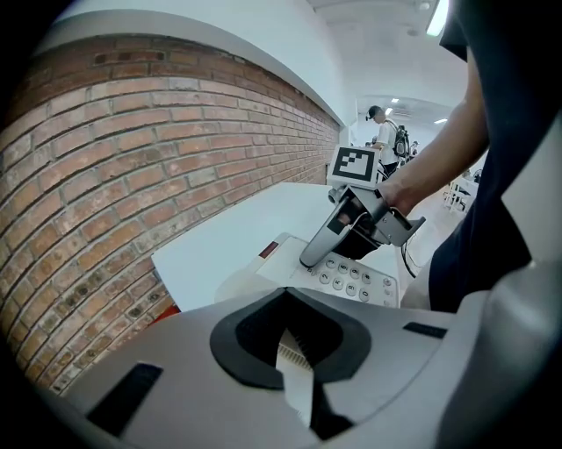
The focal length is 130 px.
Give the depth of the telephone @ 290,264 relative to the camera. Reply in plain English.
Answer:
It's about 17.6cm away.
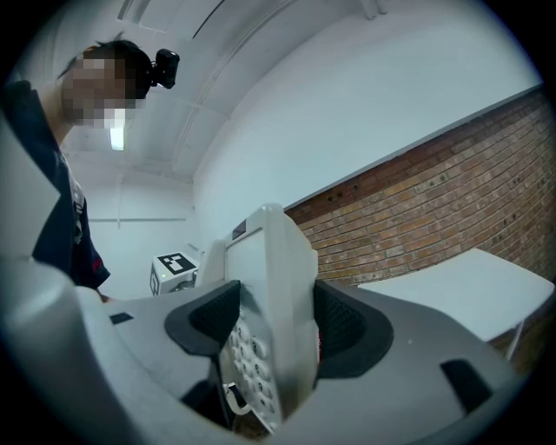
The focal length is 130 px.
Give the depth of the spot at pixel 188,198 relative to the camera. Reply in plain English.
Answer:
It's about 246.8cm away.
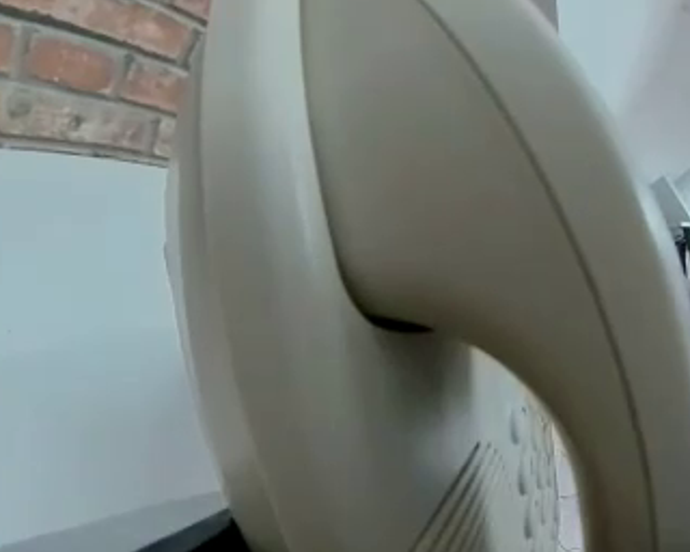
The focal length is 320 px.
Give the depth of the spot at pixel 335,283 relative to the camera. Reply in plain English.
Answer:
It's about 5.9cm away.
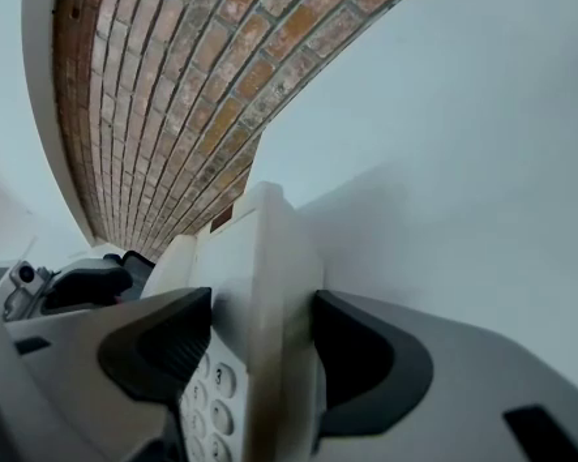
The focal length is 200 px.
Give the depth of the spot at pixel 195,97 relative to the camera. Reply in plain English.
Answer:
It's about 38.6cm away.
